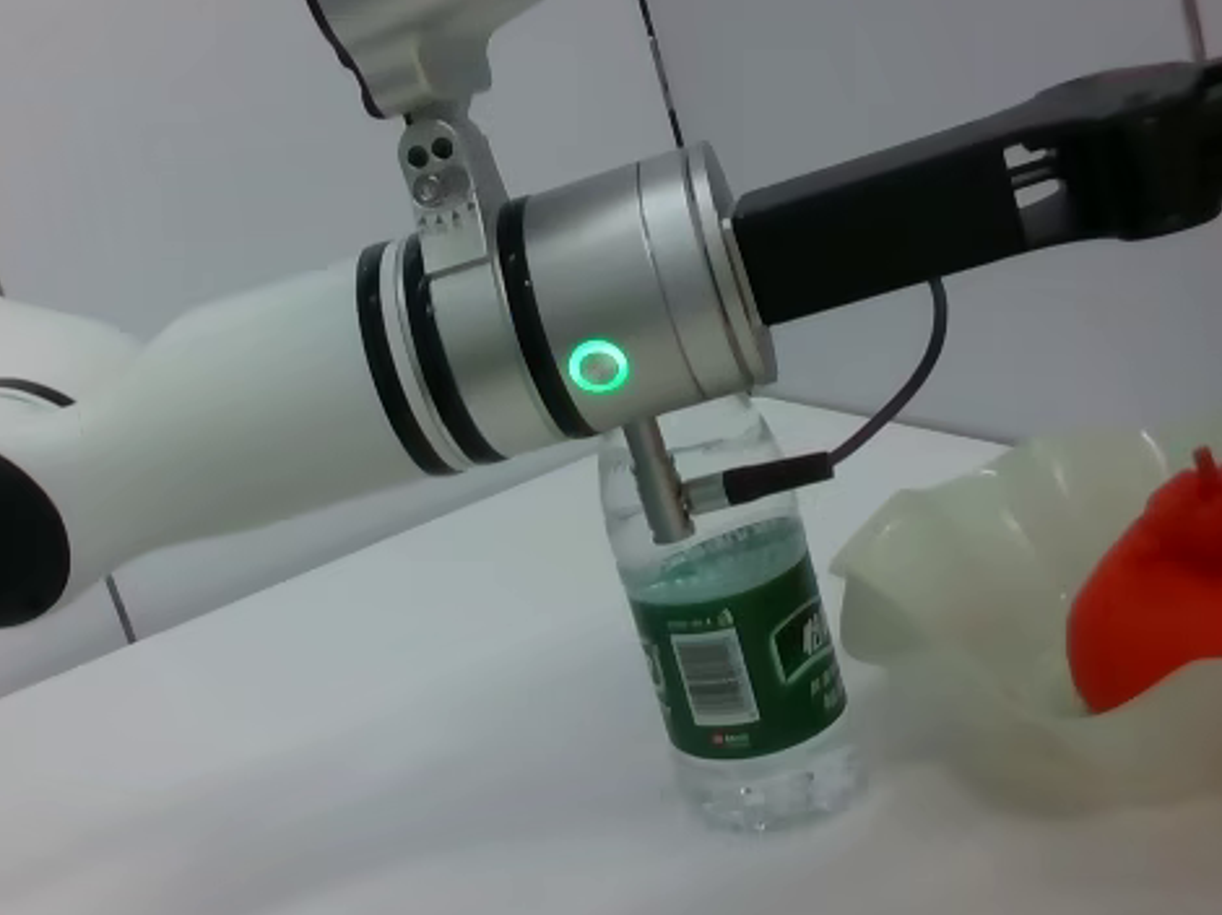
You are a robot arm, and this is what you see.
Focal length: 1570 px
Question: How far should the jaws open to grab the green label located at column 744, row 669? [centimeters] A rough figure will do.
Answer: 6 cm.

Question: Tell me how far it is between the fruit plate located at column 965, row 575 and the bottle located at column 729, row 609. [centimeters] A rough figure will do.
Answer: 13 cm.

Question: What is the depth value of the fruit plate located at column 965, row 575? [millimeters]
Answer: 561 mm.

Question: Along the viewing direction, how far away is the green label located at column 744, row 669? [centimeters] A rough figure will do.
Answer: 48 cm.

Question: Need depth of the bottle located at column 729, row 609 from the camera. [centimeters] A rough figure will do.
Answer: 48 cm.

